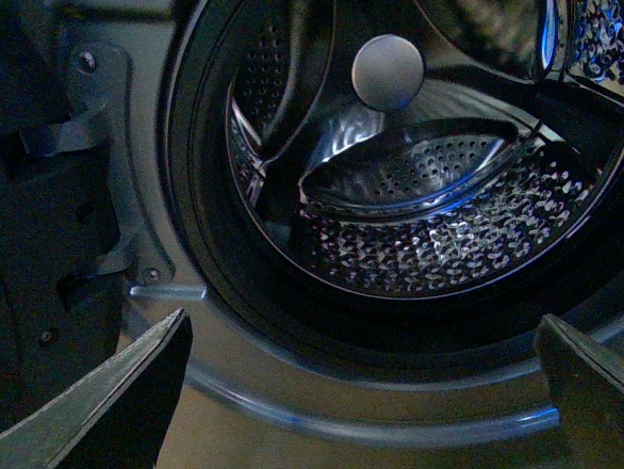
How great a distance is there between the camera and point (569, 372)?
8.5 centimetres

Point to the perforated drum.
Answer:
(437, 209)

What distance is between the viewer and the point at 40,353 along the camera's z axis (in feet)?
0.763

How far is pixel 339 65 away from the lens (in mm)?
685

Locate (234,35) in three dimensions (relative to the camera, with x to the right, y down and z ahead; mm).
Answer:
(-43, -110, 239)

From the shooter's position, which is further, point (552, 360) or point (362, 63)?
point (362, 63)

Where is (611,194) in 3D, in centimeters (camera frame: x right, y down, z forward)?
(24.6, -3.3, 34.3)

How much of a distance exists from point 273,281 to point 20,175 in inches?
7.79

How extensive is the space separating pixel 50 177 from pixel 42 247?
0.036 metres

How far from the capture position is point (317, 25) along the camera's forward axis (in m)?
0.639

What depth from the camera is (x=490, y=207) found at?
606mm

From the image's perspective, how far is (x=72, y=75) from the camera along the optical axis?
0.232 m

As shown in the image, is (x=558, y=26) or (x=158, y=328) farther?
(x=558, y=26)

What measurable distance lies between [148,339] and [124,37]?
0.199m

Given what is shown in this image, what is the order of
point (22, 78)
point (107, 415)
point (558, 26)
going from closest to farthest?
point (107, 415) < point (22, 78) < point (558, 26)

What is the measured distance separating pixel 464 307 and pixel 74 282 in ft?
1.154

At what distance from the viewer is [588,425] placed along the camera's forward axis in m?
0.080

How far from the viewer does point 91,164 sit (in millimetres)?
235
